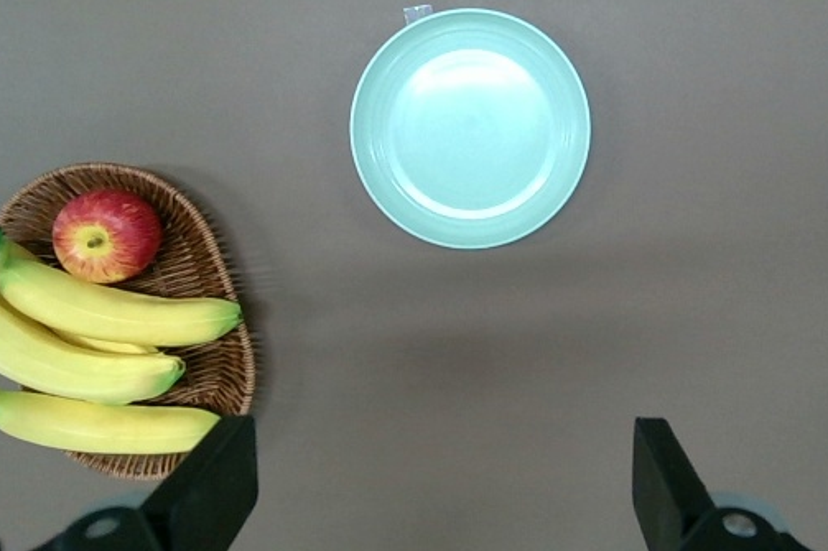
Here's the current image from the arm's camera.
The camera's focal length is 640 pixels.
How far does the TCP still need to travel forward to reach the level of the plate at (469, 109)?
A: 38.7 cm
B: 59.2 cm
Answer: A
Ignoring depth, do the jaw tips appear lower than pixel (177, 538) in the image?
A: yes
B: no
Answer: B
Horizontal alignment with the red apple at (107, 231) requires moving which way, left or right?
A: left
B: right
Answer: A
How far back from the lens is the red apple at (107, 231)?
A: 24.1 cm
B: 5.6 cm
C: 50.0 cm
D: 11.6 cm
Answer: C
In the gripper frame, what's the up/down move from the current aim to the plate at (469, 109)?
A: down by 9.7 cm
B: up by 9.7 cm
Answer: B
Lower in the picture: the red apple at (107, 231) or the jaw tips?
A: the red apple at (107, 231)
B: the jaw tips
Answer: B
